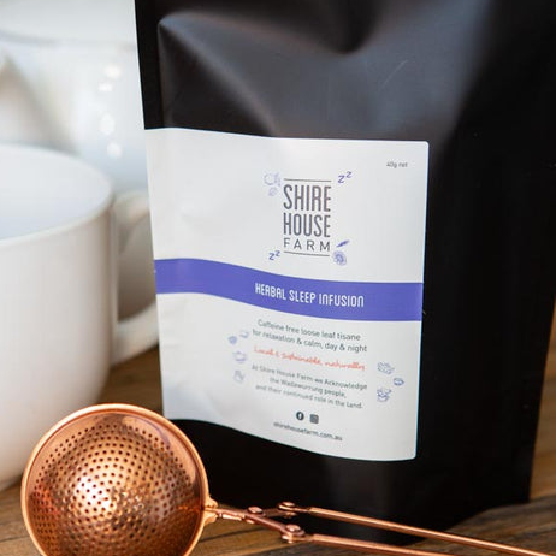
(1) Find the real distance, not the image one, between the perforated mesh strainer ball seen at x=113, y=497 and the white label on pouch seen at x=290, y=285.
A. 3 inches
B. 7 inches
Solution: A
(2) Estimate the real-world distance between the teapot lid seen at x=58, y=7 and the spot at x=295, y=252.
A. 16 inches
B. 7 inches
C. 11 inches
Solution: B
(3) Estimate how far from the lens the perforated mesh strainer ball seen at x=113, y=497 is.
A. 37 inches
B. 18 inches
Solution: B
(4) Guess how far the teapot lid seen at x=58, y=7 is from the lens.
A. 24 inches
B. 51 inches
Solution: A
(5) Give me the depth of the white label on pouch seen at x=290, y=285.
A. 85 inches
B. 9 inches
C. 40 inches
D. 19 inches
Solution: D
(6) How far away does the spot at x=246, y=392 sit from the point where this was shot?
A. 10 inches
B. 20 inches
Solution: B
